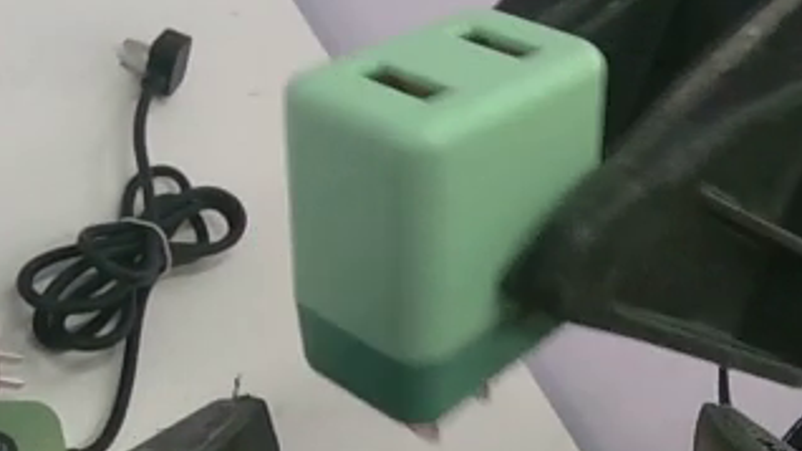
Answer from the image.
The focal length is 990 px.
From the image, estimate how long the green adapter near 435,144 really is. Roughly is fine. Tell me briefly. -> Roughly 2 inches.
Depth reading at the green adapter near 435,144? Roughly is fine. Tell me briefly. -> Estimated at 4 inches.
